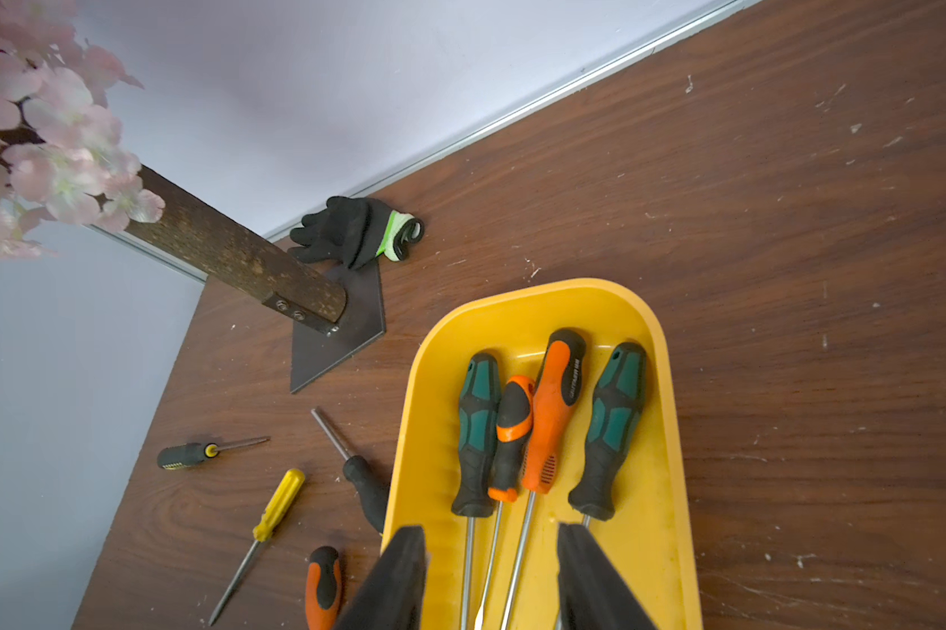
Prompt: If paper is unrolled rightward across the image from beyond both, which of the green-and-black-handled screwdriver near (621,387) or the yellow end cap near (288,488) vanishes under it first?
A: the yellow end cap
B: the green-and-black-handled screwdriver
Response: A

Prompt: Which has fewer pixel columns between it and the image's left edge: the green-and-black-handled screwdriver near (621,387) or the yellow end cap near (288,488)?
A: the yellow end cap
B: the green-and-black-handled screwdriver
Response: A

